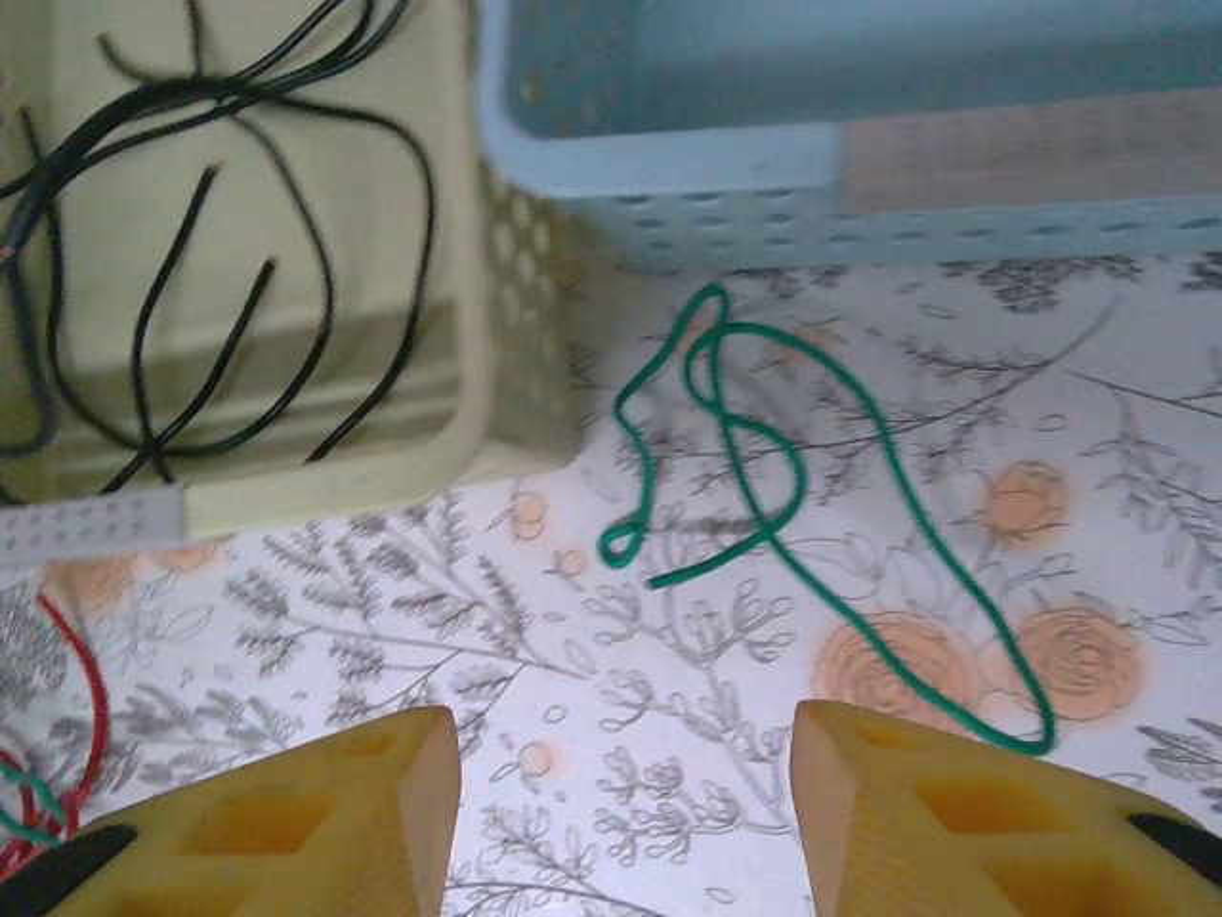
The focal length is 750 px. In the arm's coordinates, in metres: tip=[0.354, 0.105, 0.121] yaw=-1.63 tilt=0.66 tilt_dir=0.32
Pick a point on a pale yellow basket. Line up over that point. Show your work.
Pale yellow basket: pixel (478, 409)
Where the gripper would land: (731, 658)
Gap right in the image ≈ -0.031 m
Gap up in the image ≈ 0.050 m
Image right, in the arm's axes = (cos(yaw), sin(yaw)) = (cos(-1.63), sin(-1.63)) = (-0.059, -0.998)
Image up, in the arm's axes = (-sin(yaw), cos(yaw)) = (0.998, -0.059)
Move = gap right × image right + gap up × image up = -0.031 × (-0.059, -0.998) + 0.050 × (0.998, -0.059) = (0.052, 0.028) m
New position = tip + move = (0.354, 0.105) + (0.052, 0.028) = (0.406, 0.133) m
Length of the move = √(0.052² + 0.028²) = 0.059 m
Lined up before moving (within 0.02 m)? 0.059 ≥ 0.02, so no
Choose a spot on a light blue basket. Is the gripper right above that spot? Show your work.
Light blue basket: pixel (673, 77)
Where the gripper would land: (731, 658)
Gap right in the image ≈ -0.009 m
Gap up in the image ≈ 0.164 m
Image right, in the arm's axes = (cos(yaw), sin(yaw)) = (cos(-1.63), sin(-1.63)) = (-0.059, -0.998)
Image up, in the arm's axes = (-sin(yaw), cos(yaw)) = (0.998, -0.059)
Move = gap right × image right + gap up × image up = -0.009 × (-0.059, -0.998) + 0.164 × (0.998, -0.059) = (0.164, -0.001) m
New position = tip + move = (0.354, 0.105) + (0.164, -0.001) = (0.518, 0.104) m
Length of the move = √(0.164² + (-0.001)²) = 0.164 m
Lined up (within 0.02 m)? 0.164 ≥ 0.02, so no
